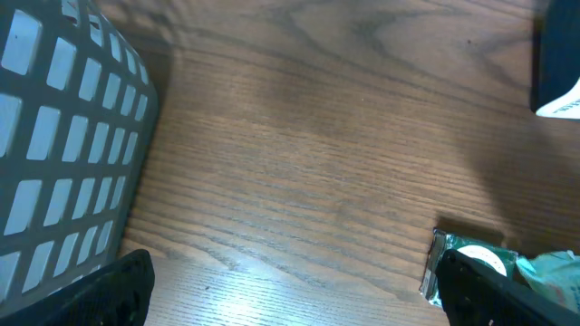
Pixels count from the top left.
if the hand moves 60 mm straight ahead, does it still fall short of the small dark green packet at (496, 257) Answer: yes
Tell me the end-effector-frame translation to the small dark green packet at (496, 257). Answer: right: 174 mm; down: 108 mm; forward: 117 mm
